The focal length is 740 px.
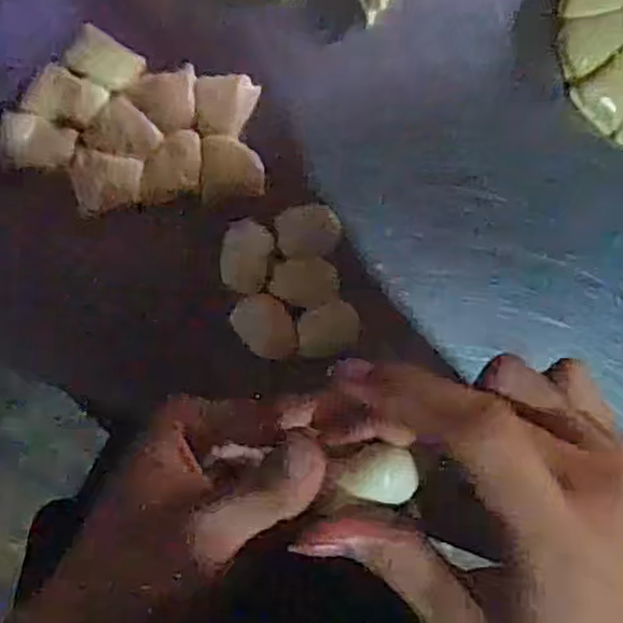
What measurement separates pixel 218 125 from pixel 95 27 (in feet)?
0.32

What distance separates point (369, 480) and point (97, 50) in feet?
1.09

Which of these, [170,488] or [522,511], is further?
[170,488]

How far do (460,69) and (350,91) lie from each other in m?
0.07

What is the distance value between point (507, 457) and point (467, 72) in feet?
1.16

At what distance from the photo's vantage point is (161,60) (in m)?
0.46

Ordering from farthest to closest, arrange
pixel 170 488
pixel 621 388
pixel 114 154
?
pixel 621 388
pixel 114 154
pixel 170 488

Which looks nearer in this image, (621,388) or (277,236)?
(277,236)

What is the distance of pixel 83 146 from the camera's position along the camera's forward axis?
17.51 inches

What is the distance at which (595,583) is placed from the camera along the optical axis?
206 mm

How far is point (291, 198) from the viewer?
46.5 centimetres

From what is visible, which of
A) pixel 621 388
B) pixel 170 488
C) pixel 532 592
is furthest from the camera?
pixel 621 388

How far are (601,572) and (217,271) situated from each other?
0.31m

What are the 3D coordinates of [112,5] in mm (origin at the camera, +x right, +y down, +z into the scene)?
(-125, -190, 459)

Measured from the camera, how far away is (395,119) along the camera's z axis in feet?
1.58

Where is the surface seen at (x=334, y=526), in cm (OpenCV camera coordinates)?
(0.7, 7.1, 24.1)

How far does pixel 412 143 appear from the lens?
0.48 meters

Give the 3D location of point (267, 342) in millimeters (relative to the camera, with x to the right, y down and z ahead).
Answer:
(-29, 20, 461)

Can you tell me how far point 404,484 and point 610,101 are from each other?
0.36m

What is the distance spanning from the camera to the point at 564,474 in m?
0.21

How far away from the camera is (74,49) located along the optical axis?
44.9 cm

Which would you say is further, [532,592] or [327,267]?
[327,267]

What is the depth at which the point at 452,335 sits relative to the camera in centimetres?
49.0
